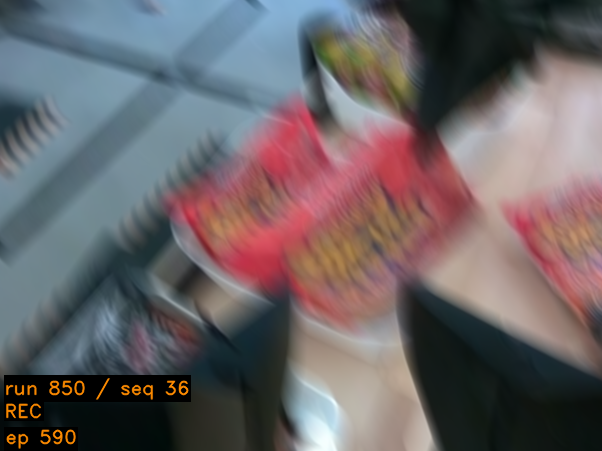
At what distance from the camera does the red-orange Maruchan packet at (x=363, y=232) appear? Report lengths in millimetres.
237
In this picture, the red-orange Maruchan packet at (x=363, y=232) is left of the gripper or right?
right
